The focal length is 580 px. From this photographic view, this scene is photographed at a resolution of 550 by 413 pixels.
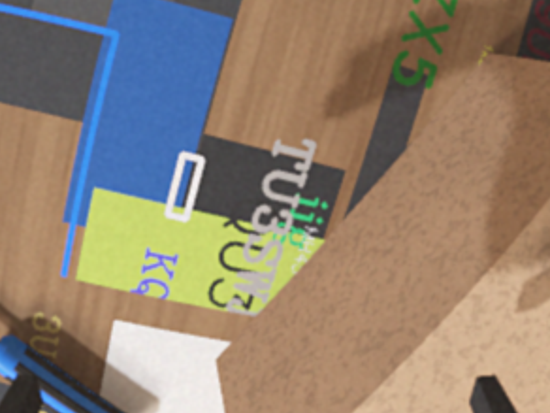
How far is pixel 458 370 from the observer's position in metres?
0.15

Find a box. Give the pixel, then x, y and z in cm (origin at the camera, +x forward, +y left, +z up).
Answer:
[513,281], at (15.0, -6.5, -2.1)

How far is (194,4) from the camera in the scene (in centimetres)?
19.8

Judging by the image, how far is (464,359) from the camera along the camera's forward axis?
154 millimetres

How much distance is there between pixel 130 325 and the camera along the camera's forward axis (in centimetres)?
23.1

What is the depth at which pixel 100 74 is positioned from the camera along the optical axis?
0.20 meters

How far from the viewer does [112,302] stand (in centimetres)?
22.7

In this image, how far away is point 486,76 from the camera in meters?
0.21

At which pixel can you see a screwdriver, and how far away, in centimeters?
[51, 378], 21.7 centimeters

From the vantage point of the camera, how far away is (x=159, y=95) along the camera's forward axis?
206 mm
